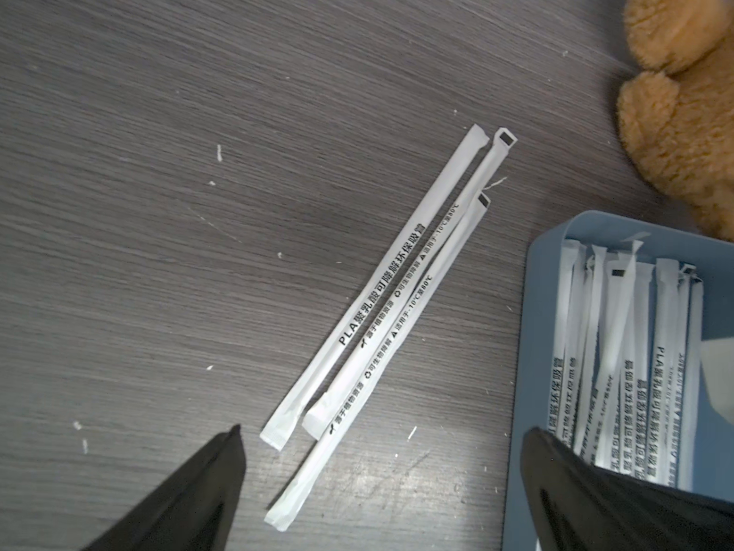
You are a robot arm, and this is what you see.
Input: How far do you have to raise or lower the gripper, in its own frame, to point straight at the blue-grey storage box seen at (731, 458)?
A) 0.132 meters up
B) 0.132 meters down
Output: B)
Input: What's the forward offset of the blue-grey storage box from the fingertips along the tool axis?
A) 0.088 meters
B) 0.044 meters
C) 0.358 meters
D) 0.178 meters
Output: A)
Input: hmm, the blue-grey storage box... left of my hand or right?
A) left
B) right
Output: B)
